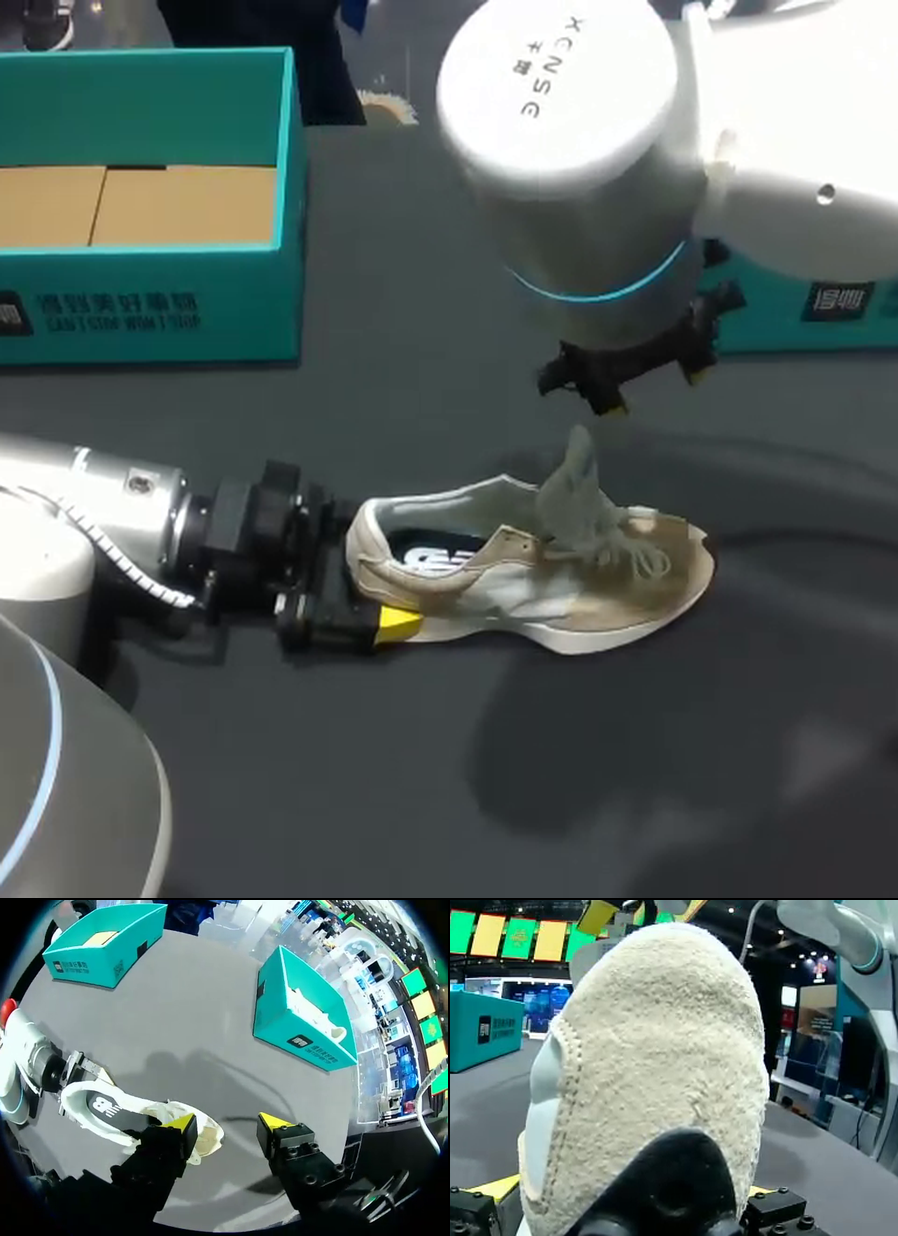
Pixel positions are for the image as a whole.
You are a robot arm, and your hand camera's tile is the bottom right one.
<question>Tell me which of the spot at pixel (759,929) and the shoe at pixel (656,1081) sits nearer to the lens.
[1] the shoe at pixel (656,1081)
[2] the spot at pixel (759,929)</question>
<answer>[1]</answer>
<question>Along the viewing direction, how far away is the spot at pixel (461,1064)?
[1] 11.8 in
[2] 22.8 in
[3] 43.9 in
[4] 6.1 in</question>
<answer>[1]</answer>
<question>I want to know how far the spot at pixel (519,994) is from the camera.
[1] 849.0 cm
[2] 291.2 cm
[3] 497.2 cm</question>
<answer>[3]</answer>
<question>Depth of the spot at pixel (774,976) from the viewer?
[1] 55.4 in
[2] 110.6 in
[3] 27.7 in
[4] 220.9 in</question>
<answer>[2]</answer>
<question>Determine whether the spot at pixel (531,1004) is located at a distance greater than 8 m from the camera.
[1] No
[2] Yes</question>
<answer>[1]</answer>
